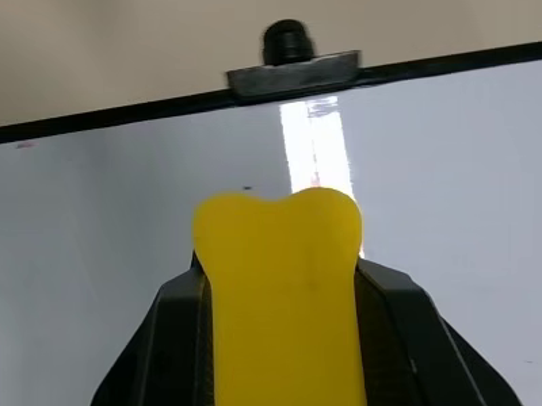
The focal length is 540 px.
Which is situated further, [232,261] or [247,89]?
[247,89]

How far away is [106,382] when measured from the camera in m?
0.066

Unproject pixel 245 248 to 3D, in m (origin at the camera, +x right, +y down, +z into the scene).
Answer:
(-0.004, 0.008, 0.094)

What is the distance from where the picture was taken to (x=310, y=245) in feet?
0.313

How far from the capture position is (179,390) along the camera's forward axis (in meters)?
0.064

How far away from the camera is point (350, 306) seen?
0.294 feet

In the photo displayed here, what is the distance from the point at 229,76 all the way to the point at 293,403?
0.258 ft

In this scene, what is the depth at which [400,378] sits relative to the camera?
6.9 centimetres

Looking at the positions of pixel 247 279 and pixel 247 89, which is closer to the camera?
pixel 247 279

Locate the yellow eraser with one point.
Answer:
(283,320)

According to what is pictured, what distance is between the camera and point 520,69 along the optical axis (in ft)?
0.438

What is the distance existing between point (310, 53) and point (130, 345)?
83 mm

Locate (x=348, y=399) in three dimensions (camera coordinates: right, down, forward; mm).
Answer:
(12, 30, 79)

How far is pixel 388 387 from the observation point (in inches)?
2.83

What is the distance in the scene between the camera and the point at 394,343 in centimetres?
7.2

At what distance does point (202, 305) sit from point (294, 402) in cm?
2.0
